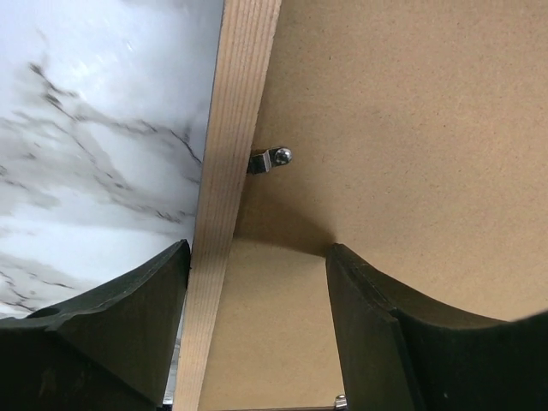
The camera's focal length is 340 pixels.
Give an estimate of the distance between the spot at pixel (150,363) and the spot at pixel (119,151). Report lengths in millimeters. Format: JSON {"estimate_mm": 81}
What's the depth to the spot at pixel (119,151), in millimeters? Format: JSON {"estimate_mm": 133}
The spot at pixel (304,344) and the spot at pixel (321,202): distance, in millimeters? Format: JSON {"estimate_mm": 96}
When you look at this picture and think about how far things are from the camera, which would you say is nearer, the spot at pixel (150,363) or the spot at pixel (3,256)? Format: JSON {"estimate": "spot at pixel (150,363)"}
What's the camera depth reading for the spot at pixel (146,369), in millimeters? Format: JSON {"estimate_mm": 94}
How far away from the viewer does the spot at pixel (321,202) sit, in millimeters? Format: JSON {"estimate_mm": 142}
So how far is the spot at pixel (146,369) from the spot at pixel (60,80), in millimeters? Format: JSON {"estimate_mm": 101}
How far off is the spot at pixel (304,344) from whoever took this picture, in millimeters? Format: JSON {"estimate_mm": 193}
